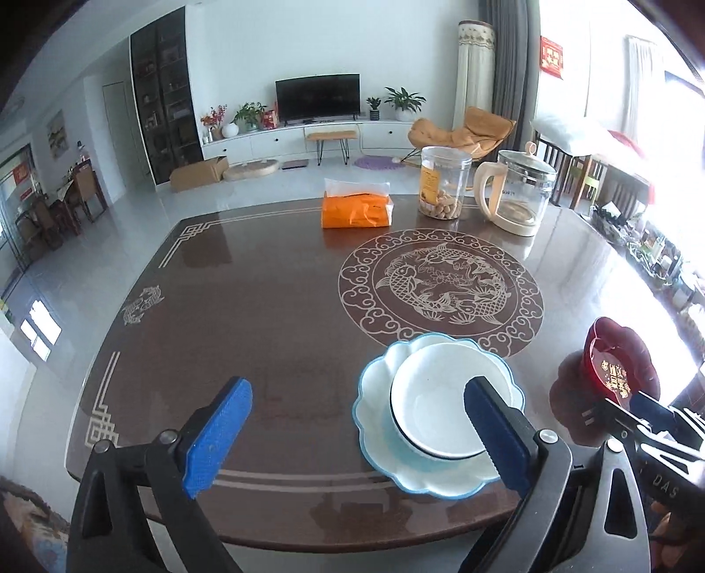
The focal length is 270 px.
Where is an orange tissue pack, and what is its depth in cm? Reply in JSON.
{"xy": [348, 203], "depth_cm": 53.4}
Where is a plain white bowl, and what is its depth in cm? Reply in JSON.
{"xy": [427, 403], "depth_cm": 24.1}
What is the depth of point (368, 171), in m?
2.253
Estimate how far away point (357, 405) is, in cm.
24.2
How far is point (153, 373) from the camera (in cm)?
31.3
